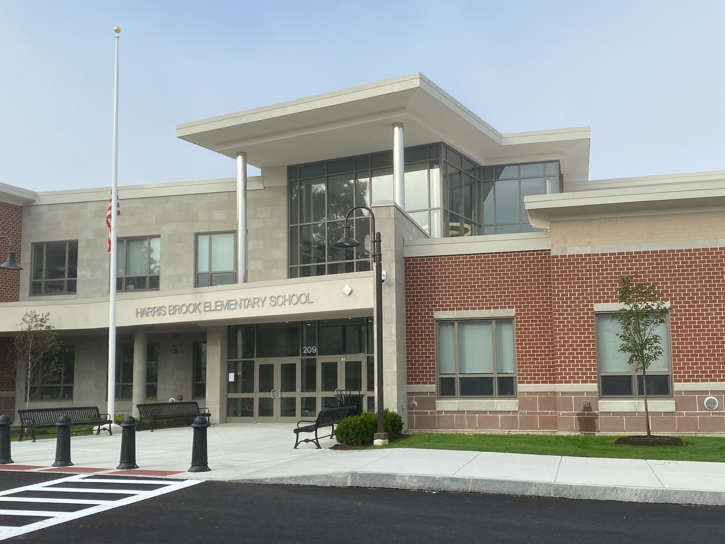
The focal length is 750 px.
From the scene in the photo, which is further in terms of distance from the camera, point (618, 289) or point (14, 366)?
point (14, 366)

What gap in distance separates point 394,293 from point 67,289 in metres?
17.4

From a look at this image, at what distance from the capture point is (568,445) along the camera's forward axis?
15.7 meters

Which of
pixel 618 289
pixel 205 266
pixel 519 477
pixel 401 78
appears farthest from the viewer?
pixel 205 266

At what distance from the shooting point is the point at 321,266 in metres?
27.4

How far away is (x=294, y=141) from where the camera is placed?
25777 mm

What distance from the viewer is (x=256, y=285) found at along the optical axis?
2304cm

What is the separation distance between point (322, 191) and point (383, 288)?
9.66 metres

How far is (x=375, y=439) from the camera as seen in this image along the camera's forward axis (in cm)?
1665

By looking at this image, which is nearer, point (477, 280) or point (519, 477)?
point (519, 477)

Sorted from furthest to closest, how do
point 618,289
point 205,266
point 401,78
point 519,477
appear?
point 205,266, point 401,78, point 618,289, point 519,477

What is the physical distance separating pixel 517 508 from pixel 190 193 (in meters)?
22.2

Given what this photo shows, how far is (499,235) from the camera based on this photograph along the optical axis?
1974 cm

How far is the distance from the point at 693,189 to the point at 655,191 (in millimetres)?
851

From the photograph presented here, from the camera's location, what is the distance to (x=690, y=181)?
27657 mm

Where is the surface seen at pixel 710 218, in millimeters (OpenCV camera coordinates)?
(8437, -1291, 17787)

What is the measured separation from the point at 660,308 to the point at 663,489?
709 centimetres

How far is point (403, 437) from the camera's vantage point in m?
17.8

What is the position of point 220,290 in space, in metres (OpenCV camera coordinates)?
(-4.51, 0.61, 23.98)

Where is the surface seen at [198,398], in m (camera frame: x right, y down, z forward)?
(-6.27, 4.86, 28.68)

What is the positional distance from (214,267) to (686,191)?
17.7 meters

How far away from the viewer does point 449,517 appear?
9.32m

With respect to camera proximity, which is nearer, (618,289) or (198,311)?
(618,289)
